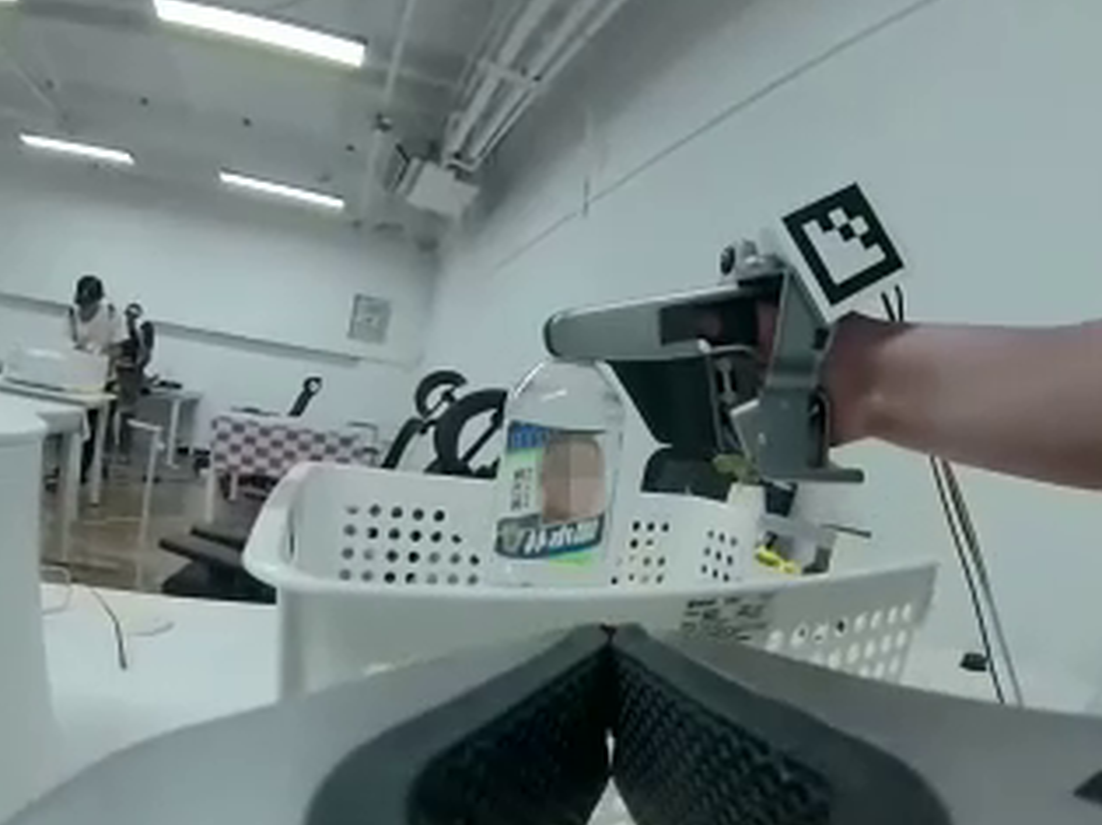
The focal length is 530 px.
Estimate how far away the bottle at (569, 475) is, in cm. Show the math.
Physical size ≈ 5.8 cm
Opposite edges: (498, 469), (613, 479)
Size in pixels = sqrt((613 - 498)^2 + (479 - 469)^2) = 115 px
Depth = focal length * physical size / size in pixels = 530 * 5.8 / 115 = 26.7 cm
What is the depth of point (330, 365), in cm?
573.8
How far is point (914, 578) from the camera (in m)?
0.271
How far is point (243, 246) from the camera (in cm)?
516.4
